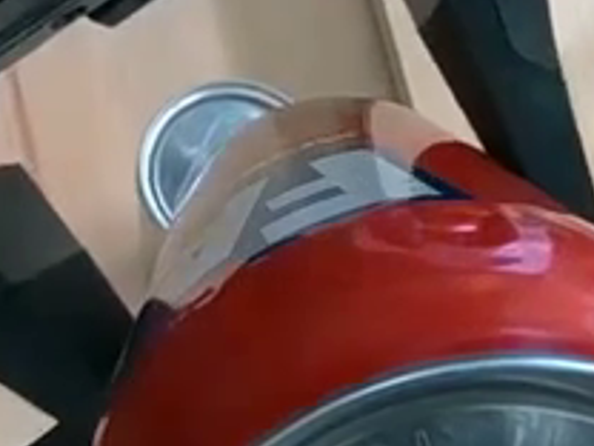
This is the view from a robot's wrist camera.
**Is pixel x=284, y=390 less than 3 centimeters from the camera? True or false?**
False.

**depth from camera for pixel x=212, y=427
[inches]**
2.5 inches.

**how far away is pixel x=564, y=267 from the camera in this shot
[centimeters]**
6.9 centimeters.

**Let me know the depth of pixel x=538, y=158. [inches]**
5.1 inches.

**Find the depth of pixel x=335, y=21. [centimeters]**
42.5 centimeters.

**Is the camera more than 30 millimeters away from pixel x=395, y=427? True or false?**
True.

